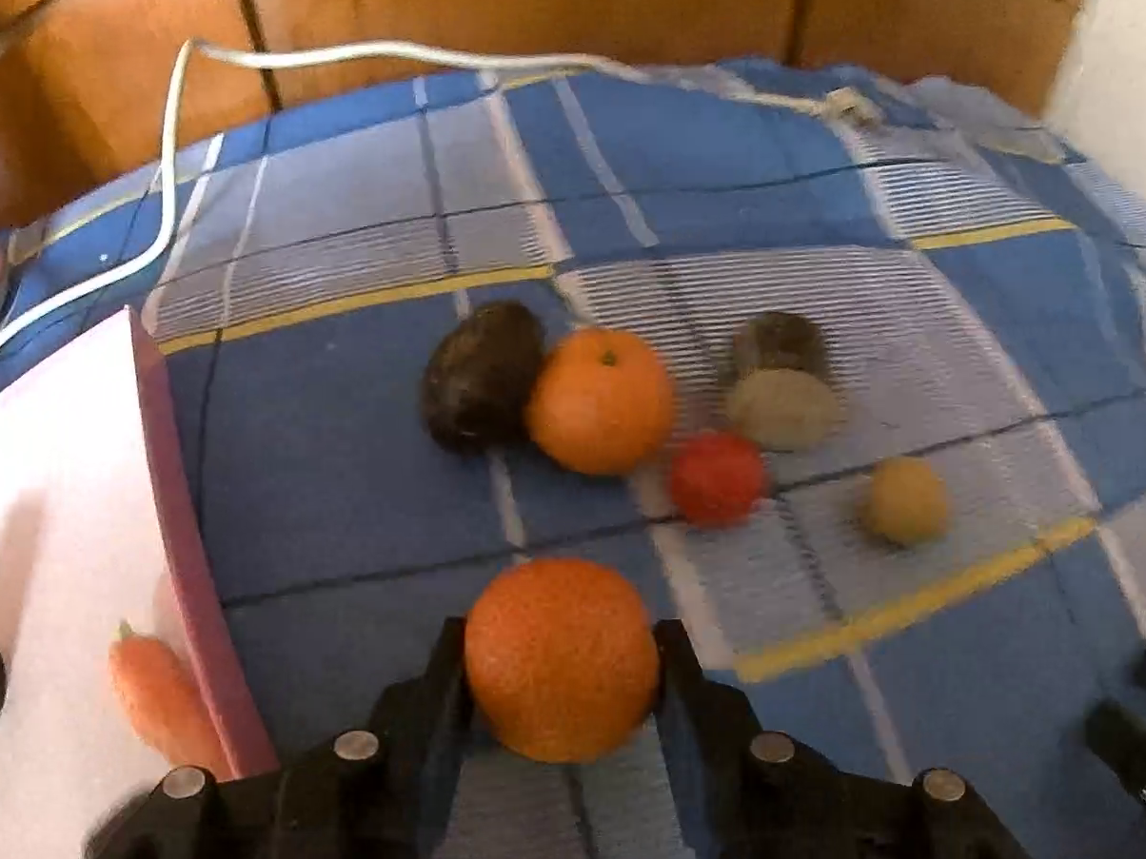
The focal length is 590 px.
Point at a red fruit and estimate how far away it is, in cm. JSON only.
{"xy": [717, 478], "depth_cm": 14.1}
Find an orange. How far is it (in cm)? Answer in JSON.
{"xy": [560, 658], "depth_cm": 9.1}
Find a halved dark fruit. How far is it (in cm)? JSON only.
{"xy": [779, 380], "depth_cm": 14.6}
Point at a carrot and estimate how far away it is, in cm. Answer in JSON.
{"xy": [160, 696], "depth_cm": 10.4}
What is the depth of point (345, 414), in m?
0.173
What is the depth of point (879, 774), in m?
0.117
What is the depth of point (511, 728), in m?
0.093
